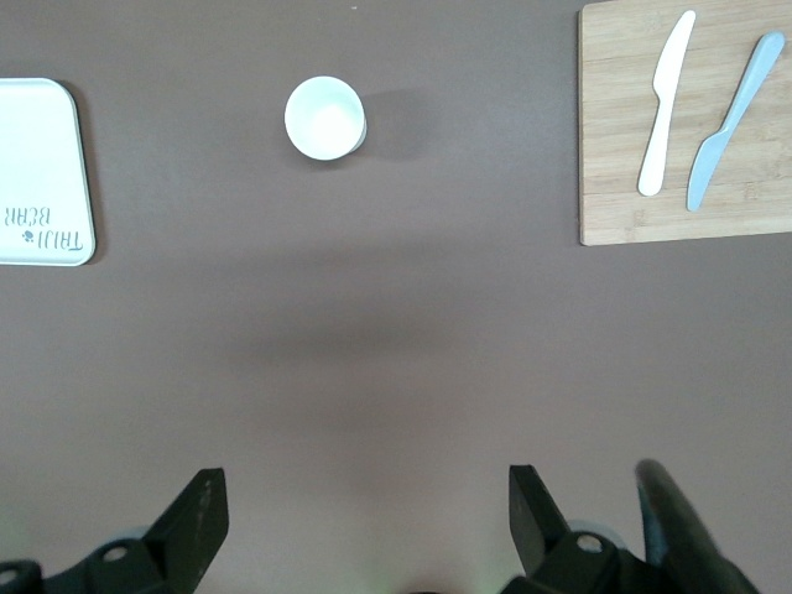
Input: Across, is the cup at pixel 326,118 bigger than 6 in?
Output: No
